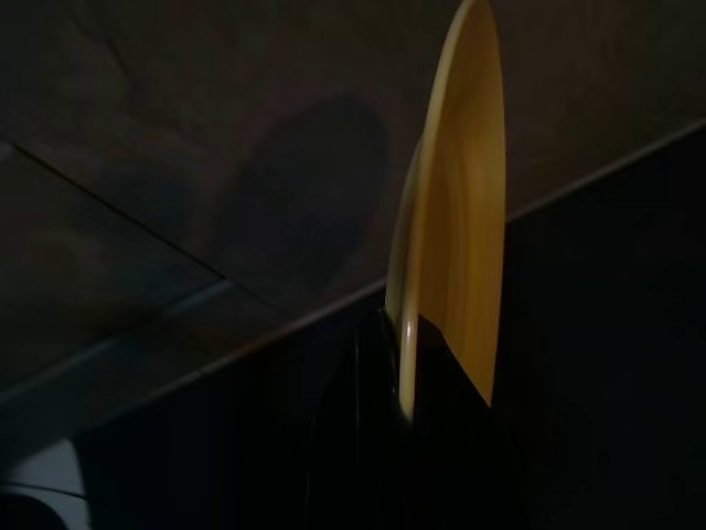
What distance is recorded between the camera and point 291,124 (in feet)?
0.953

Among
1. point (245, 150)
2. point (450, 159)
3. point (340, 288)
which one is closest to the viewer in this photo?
point (450, 159)

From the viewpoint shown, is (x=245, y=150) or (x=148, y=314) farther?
(x=148, y=314)

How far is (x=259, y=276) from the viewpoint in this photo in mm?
485

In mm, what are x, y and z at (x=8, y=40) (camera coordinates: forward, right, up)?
(177, -137, 88)

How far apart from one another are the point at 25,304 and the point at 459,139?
0.343m

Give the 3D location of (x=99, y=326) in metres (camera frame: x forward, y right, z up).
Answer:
(0.425, -0.243, -0.063)

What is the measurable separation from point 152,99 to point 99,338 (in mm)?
311

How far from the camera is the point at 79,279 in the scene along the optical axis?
34.3 centimetres

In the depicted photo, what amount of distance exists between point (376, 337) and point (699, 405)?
78.7 cm

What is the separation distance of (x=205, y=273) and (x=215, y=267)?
11 mm

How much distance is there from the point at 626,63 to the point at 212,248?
1.386ft

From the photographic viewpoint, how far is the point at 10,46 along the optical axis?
18.0 cm

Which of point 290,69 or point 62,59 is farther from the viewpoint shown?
point 290,69

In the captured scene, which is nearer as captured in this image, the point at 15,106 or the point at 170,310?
the point at 15,106

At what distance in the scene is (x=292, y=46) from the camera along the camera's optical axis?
238mm

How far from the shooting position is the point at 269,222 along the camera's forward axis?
39.0 cm

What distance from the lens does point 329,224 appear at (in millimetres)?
445

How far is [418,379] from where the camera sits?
0.076 m

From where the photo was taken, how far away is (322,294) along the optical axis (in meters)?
0.642

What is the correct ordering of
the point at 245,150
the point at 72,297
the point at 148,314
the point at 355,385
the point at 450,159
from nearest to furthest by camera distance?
the point at 355,385 → the point at 450,159 → the point at 245,150 → the point at 72,297 → the point at 148,314

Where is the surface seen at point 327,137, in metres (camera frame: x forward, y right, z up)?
(0.319, -0.018, 0.089)

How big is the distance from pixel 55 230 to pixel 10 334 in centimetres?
14.9
